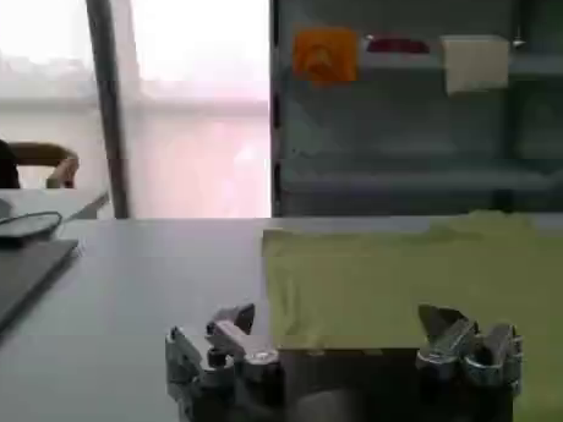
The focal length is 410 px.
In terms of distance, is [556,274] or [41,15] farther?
[41,15]

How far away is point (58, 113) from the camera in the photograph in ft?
5.842

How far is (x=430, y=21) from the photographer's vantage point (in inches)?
57.66

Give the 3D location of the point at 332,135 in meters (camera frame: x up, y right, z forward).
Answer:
(0.296, 0.201, 1.566)

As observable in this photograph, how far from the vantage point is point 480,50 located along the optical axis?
3.717 feet

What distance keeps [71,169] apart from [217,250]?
1.114m

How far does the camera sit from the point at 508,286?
0.454 metres

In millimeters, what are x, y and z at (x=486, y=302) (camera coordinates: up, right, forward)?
(-100, 223, 420)

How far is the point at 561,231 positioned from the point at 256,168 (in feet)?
4.373

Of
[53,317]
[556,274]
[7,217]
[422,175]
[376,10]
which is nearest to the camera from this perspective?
[53,317]

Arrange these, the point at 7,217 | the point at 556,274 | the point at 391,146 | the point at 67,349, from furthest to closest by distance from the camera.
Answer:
1. the point at 391,146
2. the point at 7,217
3. the point at 556,274
4. the point at 67,349

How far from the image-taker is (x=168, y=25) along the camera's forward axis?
65.15 inches

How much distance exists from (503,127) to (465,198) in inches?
12.57

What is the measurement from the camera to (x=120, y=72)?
5.640 ft

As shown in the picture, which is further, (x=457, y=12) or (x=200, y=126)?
(x=200, y=126)

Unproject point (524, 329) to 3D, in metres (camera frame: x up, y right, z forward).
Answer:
(-0.115, 0.236, 0.371)

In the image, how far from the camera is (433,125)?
1560 mm

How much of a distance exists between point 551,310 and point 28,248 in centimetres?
63.6

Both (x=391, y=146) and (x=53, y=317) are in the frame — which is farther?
(x=391, y=146)

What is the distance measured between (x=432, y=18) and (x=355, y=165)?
64.5cm

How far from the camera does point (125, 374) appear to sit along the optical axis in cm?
33.4

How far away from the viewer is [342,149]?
1.588 m

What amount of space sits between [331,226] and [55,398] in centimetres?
44.3
